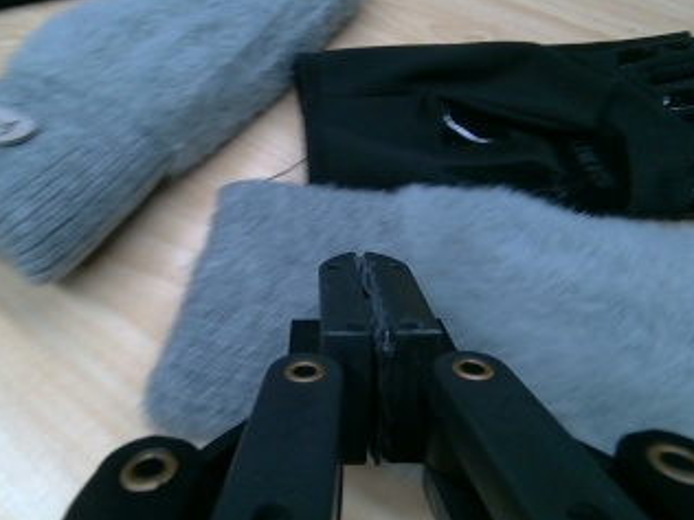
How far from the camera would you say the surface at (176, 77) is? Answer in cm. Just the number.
17.6
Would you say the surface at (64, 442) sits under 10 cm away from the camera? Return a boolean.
False
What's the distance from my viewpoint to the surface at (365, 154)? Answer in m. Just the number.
0.173
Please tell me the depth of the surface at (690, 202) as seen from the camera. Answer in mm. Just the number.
173
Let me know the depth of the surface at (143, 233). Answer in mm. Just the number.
170
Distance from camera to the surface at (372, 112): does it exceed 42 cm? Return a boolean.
False
